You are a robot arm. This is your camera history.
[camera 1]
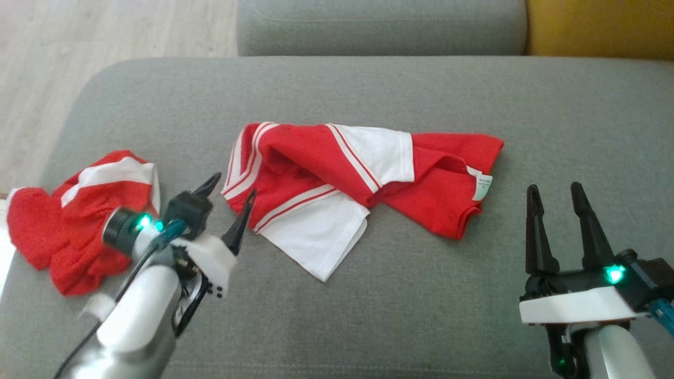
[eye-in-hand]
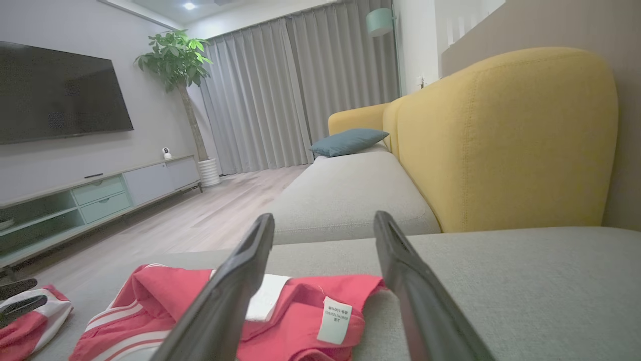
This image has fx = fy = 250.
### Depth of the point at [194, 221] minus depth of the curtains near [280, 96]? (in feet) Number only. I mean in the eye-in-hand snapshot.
-5.5

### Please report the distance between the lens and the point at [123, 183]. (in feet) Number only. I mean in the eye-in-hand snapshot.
7.2

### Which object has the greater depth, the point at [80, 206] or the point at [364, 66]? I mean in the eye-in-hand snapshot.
point at [364, 66]

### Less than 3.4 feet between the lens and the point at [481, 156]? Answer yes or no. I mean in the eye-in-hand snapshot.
yes

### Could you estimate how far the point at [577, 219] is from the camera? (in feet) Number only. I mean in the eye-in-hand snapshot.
1.6

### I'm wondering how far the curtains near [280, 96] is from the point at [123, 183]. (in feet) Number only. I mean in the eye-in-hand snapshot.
7.9

